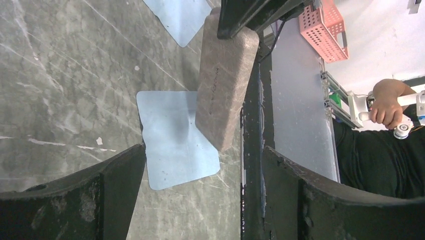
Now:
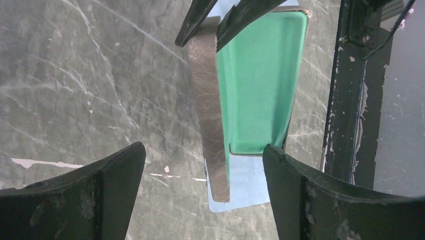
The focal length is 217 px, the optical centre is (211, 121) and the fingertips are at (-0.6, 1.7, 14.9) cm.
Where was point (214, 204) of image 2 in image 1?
[155, 181]
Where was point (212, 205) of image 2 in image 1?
[152, 182]
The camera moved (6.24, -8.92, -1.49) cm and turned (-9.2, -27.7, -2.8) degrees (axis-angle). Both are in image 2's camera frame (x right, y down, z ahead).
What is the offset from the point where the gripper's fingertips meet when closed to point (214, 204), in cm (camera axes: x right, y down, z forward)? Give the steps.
Match in image 1: (155, 181)
Lens distortion: small
With the camera's turn undone = (155, 181) rotated by (9.2, 27.7, 2.8) degrees = (260, 144)
Shift in y = 144 - 204 = -60 px
Pixels from centre = 144 - 121 = 23 px
Depth = (focal length × move down - pixels from centre × move ahead) / shift = (217 × (-8.92) - 23 × (-1.49)) / (-60) = (-1935.64 - (-34.27)) / (-60) = -1901.37 / (-60) = 31.7 cm
Right of the camera = (x - centre x) × depth / focal length = (214 - 211) × 31.7 / 217 = 0.4 cm
Down from the camera = (y - centre y) × depth / focal length = (204 - 121) × 31.7 / 217 = 12.1 cm
From the fingertips = (right, down, depth) - fingertips = (0.4, 12.1, 31.7) - (-0.6, 1.7, 14.9) = (1.0, 10.4, 16.8) cm
If I closed now, would that point be between the fingertips? no
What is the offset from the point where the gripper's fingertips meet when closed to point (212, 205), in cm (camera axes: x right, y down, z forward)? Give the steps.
Match in image 1: (152, 182)
Lens distortion: small
With the camera's turn undone = (152, 182) rotated by (9.2, 27.7, 2.8) degrees = (257, 144)
Shift in y = 144 - 205 = -61 px
Pixels from centre = 144 - 121 = 23 px
Depth = (focal length × move down - pixels from centre × move ahead) / shift = (217 × (-8.92) - 23 × (-1.49)) / (-61) = (-1935.64 - (-34.27)) / (-61) = -1901.37 / (-61) = 31.2 cm
Right of the camera ≈ 0.0 cm
Down from the camera ≈ 12.2 cm
From the fingertips = (right, down, depth) - fingertips = (0.0, 12.2, 31.2) - (-0.6, 1.7, 14.9) = (0.6, 10.5, 16.3) cm
If I closed now, would that point be between the fingertips? no
